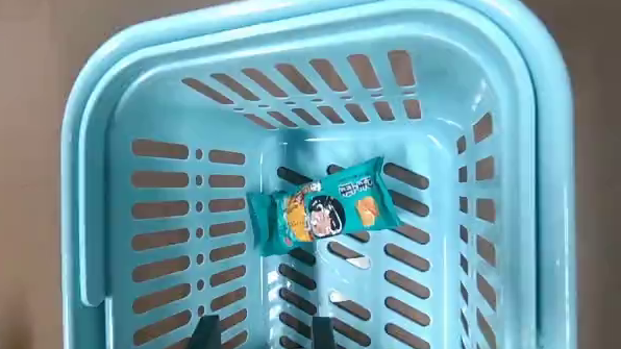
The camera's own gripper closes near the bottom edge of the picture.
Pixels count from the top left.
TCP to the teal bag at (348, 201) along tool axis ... 154 millimeters
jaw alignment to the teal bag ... Right 53 millimeters; up 31 millimeters
